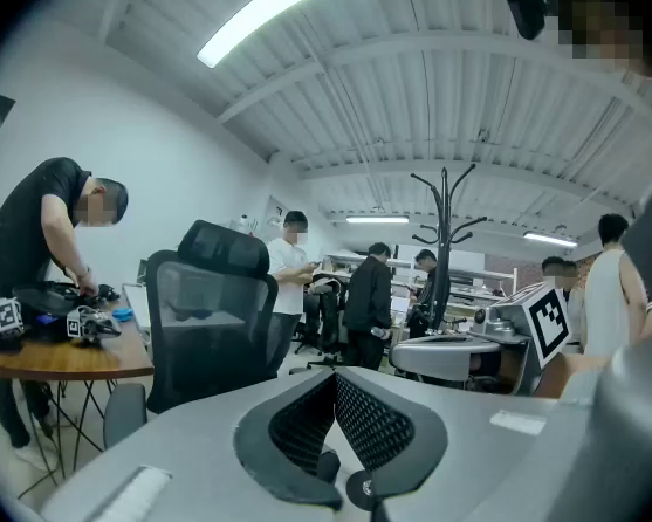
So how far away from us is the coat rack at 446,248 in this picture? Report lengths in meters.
about 0.643 meters
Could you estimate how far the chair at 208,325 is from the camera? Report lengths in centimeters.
about 52.6 centimeters
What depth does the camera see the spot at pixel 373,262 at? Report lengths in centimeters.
about 150.8 centimeters
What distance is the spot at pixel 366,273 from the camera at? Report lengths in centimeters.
about 146.9 centimeters
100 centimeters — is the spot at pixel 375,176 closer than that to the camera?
no
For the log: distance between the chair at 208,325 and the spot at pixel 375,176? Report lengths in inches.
about 107.7 inches
